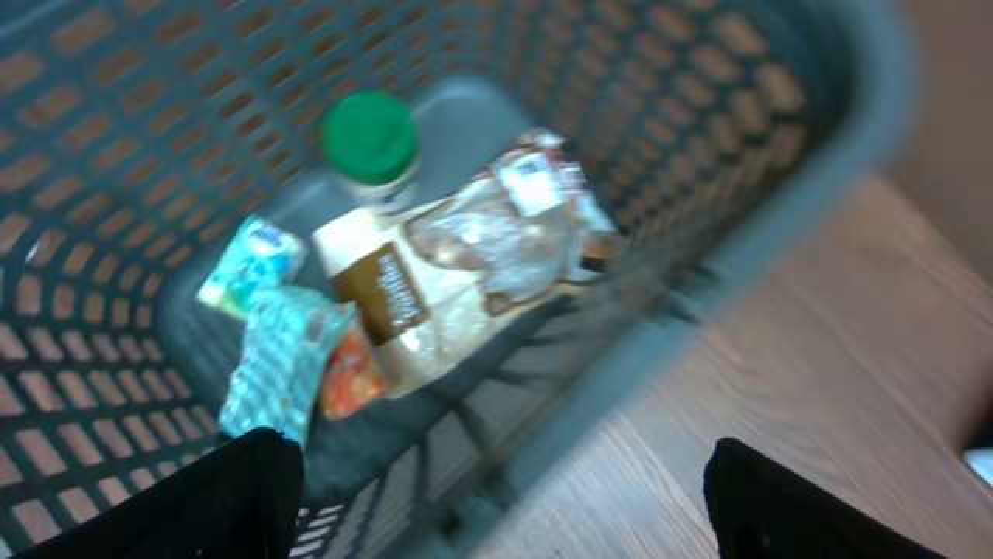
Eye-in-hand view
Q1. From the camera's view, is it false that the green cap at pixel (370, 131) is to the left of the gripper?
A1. no

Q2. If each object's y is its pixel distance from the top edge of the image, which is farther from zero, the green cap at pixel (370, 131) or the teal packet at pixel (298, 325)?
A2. the teal packet

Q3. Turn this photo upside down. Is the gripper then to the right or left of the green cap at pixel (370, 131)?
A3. left

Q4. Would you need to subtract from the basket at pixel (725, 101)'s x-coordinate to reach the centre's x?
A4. yes

